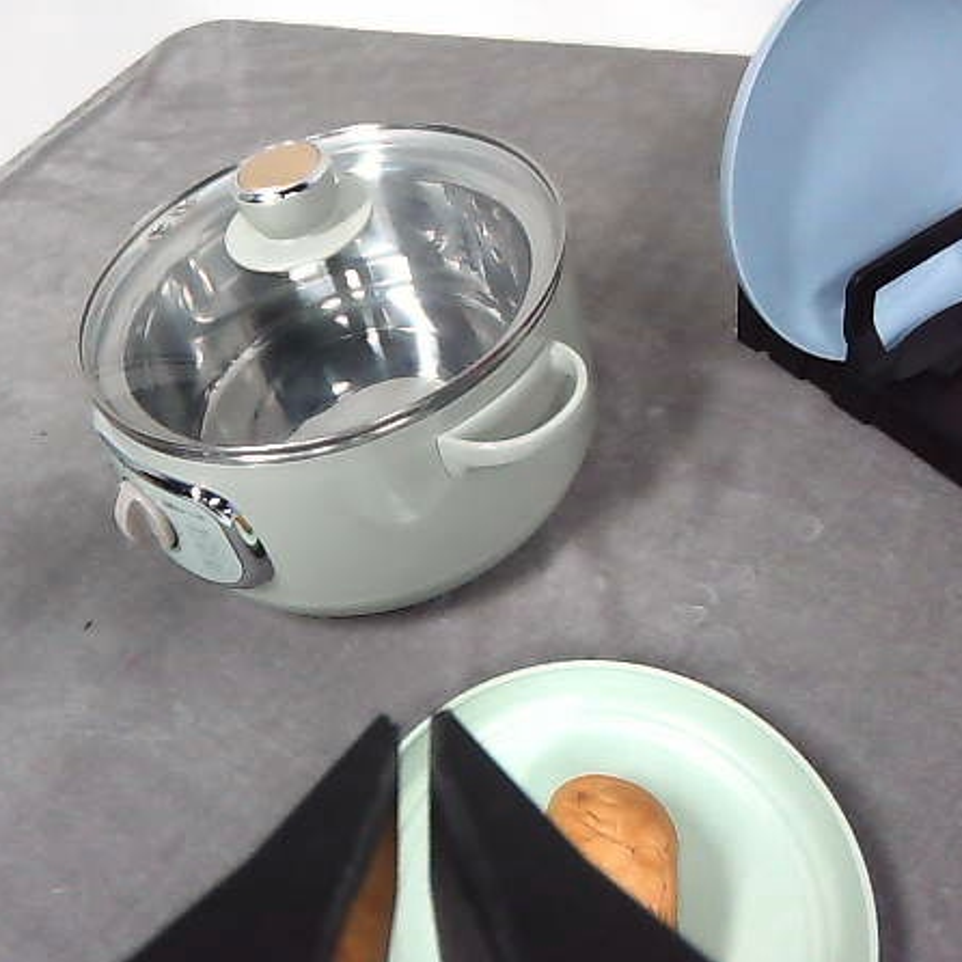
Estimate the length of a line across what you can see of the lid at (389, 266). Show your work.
Actual size: about 23.6 cm
Opposite edges: (89, 379), (558, 203)
Size in the image = sqrt((558 - 89)^2 + (379 - 203)^2) = 501 px
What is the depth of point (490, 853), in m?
0.08
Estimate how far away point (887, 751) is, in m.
0.40
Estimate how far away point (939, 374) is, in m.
0.50
